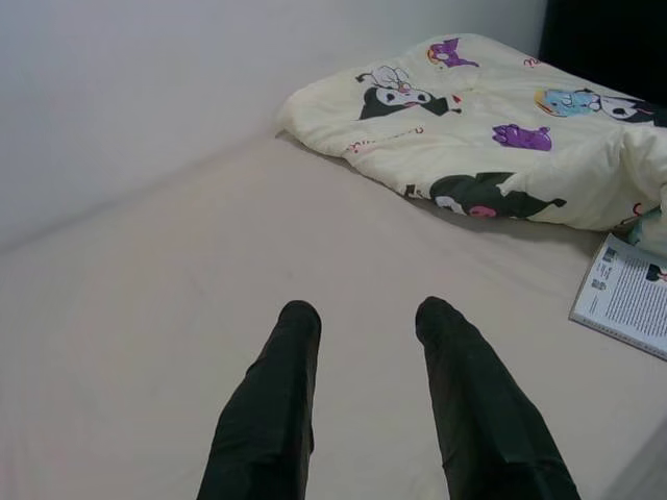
1. Estimate the distance from the camera to point [213, 105]. I need it in cm. Leave out the unit.
85.9
2. Is point [496, 69] further back in the scene than point [450, 132]? Return a boolean.
true
3. What distance is there between point [459, 343] and point [213, 105] in cm? Leave out the unit.
87.5
4. please estimate depth for point [579, 264]
I need it in cm. Leave out the unit.
59.2
